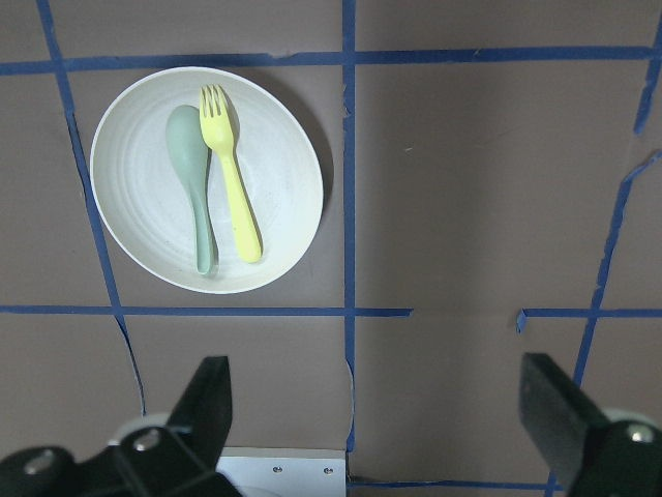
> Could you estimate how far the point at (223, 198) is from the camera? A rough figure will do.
0.44 metres
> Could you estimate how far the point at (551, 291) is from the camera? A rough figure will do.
0.47 metres
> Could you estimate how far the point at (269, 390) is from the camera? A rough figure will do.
0.54 metres
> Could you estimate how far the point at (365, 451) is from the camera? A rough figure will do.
0.57 metres
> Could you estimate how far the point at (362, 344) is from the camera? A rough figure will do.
0.50 metres
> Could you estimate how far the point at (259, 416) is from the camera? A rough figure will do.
0.55 metres
